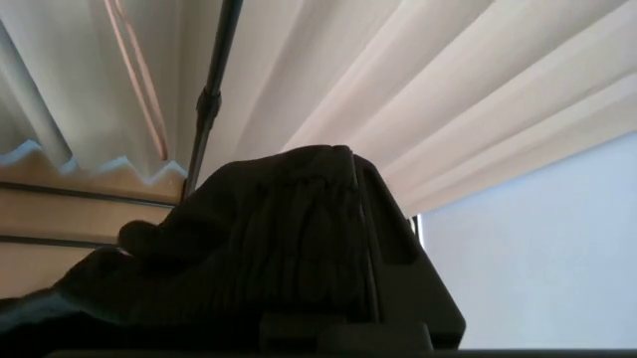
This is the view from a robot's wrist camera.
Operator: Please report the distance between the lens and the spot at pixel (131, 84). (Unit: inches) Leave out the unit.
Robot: 28.8
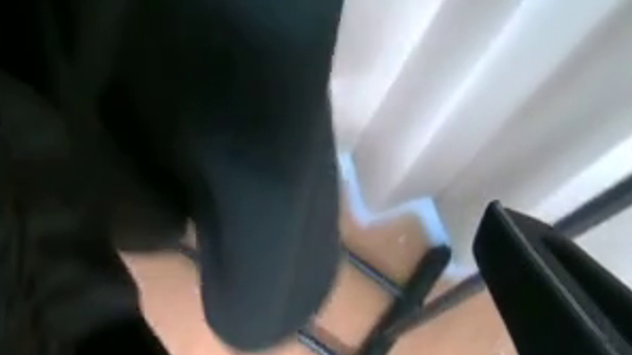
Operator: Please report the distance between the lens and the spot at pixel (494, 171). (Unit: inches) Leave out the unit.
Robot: 43.0
